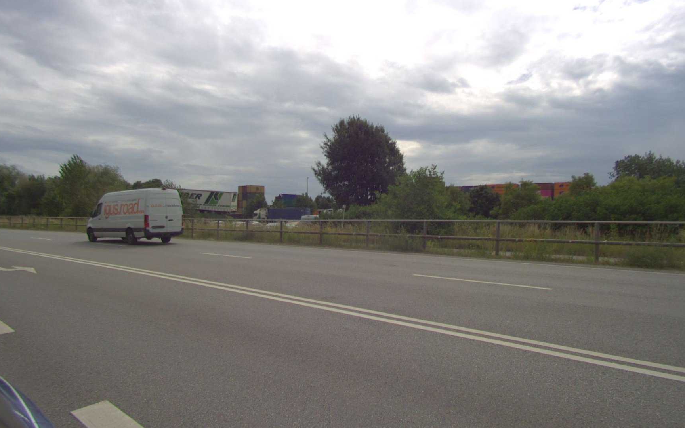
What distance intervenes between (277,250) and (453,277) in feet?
28.4

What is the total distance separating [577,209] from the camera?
60.7 feet

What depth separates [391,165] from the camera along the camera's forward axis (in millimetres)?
43858

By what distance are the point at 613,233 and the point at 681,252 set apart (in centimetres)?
717

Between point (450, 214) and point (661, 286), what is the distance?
12.4 metres

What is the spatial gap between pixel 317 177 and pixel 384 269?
37.6 metres

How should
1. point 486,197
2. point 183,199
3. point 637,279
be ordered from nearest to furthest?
1. point 637,279
2. point 183,199
3. point 486,197

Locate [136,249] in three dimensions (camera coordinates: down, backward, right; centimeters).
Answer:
(149, -1699, -890)

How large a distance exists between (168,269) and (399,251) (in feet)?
25.4

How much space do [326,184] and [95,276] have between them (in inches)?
1462

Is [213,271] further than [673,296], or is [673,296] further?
[213,271]

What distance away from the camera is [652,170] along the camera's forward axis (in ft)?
135

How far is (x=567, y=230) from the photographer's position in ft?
61.7

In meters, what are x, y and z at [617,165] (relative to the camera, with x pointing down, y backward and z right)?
(-4.89, -41.41, 28.57)

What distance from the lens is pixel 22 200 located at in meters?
72.9

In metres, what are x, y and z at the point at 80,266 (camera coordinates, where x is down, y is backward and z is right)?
(1.51, -11.57, -7.72)

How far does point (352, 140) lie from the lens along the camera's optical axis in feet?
142

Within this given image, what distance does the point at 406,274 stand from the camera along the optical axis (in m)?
9.40

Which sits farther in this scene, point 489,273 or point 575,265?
point 575,265

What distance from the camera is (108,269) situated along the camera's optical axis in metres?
10.8

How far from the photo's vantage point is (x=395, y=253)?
1412 cm

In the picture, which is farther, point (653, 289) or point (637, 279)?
point (637, 279)

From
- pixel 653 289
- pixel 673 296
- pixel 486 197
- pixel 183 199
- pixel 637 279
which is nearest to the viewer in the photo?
pixel 673 296
